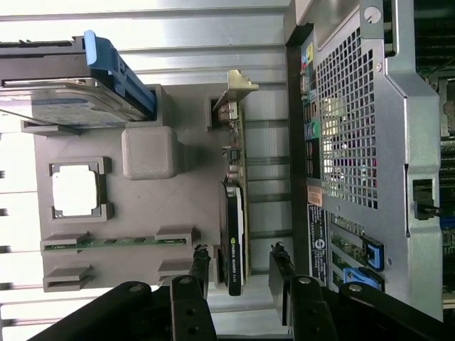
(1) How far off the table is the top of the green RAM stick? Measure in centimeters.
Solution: 2 centimeters
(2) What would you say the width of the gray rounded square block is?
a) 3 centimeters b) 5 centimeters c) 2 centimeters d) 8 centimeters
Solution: a) 3 centimeters
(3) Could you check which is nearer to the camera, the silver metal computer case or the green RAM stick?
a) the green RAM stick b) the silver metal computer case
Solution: b) the silver metal computer case
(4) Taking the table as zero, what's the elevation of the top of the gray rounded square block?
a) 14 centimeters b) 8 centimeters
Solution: a) 14 centimeters
